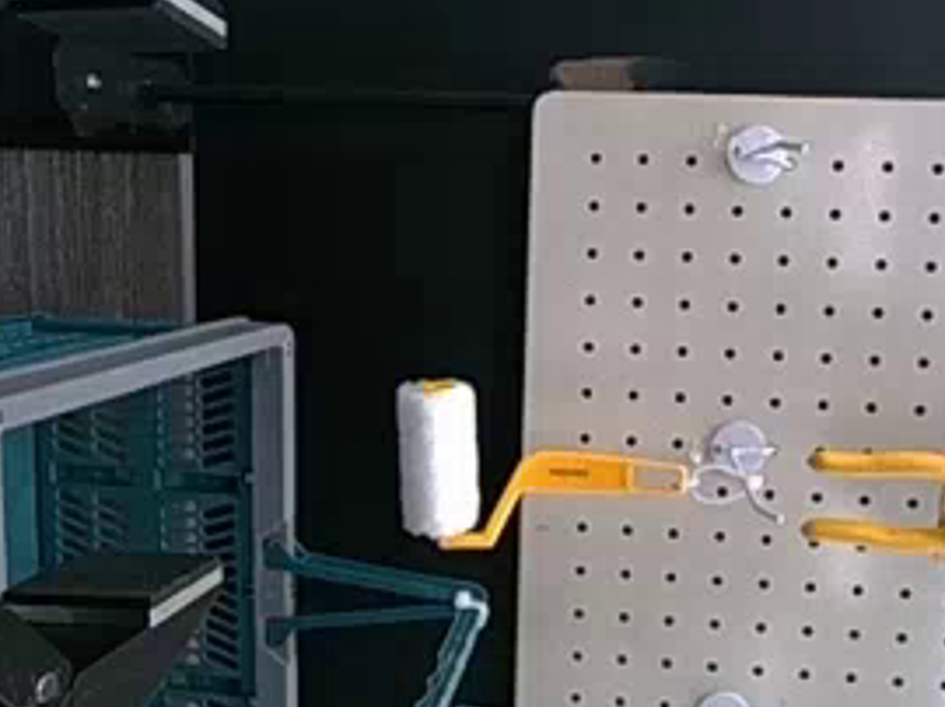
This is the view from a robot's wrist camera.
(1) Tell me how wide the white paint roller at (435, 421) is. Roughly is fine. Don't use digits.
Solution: Four centimetres
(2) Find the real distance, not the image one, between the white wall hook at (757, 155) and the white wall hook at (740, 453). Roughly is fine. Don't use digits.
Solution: Eighteen centimetres
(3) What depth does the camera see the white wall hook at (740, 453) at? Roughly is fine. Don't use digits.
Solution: Forty-seven centimetres
